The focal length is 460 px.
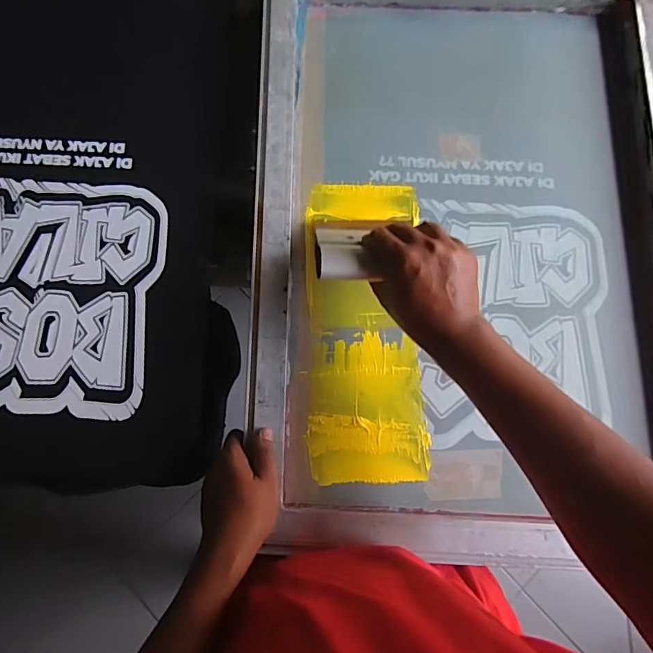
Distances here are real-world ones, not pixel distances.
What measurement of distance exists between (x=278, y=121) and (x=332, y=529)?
1.429ft

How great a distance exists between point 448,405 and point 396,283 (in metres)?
0.162

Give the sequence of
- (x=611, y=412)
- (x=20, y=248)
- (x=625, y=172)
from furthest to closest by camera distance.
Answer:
1. (x=625, y=172)
2. (x=611, y=412)
3. (x=20, y=248)

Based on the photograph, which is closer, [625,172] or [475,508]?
[475,508]

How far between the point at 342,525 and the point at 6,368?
380mm

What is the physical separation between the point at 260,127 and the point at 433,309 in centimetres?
28.7

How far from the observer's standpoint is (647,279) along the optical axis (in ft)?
1.806

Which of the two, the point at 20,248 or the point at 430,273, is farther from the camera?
the point at 20,248

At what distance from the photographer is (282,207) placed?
50.2cm

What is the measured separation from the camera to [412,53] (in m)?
0.614

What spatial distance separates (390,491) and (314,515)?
0.082m

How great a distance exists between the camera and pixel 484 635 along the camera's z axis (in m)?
0.270

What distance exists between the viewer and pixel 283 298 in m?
0.479

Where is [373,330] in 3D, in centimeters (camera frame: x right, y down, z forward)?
(4.5, 0.5, 51.2)

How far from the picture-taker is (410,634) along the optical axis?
27.5 cm

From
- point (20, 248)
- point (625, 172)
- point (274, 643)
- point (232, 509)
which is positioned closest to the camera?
point (274, 643)

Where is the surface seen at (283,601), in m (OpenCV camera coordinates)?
(-0.034, 0.203, 0.337)

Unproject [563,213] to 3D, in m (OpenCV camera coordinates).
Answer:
(0.259, -0.126, 0.571)

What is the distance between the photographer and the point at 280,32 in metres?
0.542

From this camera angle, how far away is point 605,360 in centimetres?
53.6

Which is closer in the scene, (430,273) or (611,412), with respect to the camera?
(430,273)

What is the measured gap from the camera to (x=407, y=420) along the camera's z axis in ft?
1.625

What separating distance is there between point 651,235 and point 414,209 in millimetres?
250
